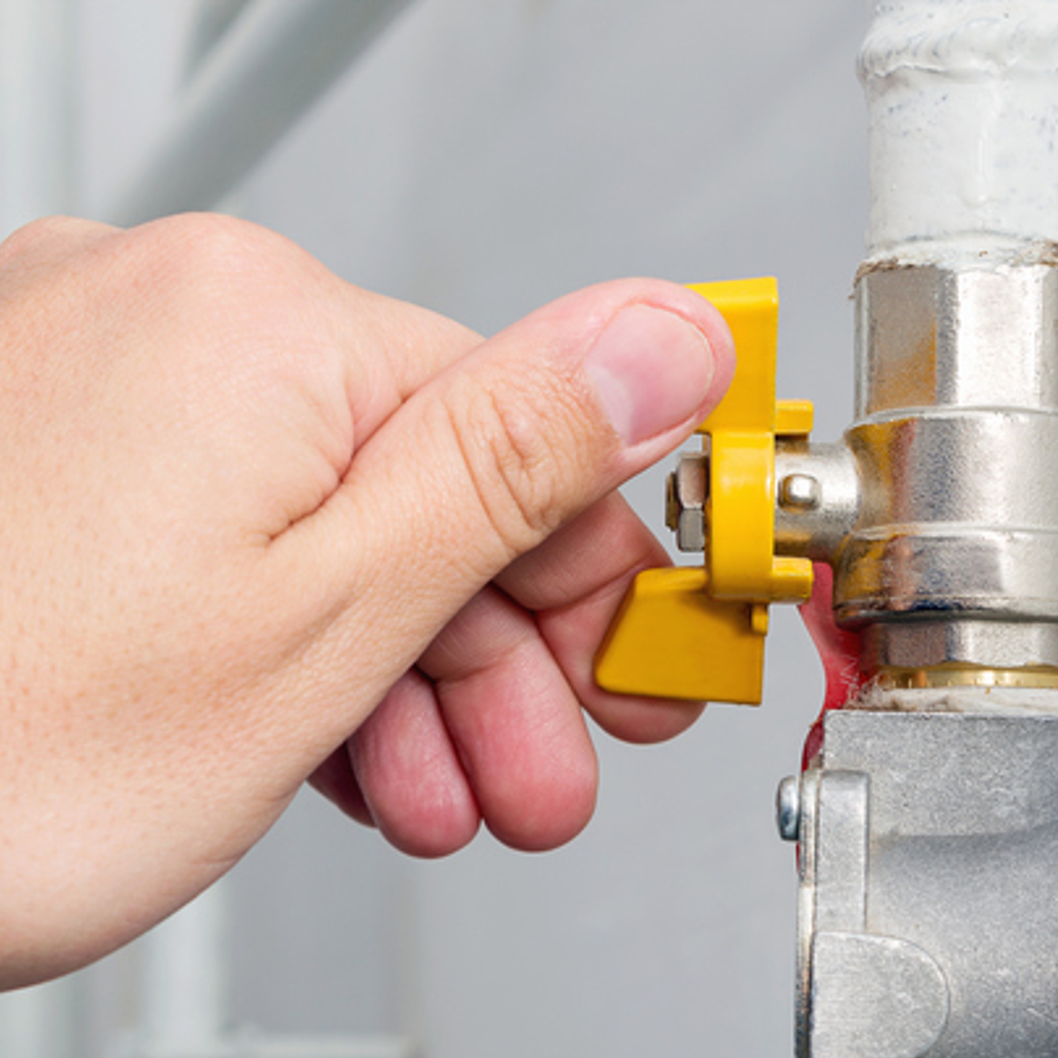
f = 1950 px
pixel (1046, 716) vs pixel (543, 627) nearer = pixel (1046, 716)
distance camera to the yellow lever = 9.2 inches
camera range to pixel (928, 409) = 8.8 inches
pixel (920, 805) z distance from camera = 9.0 inches
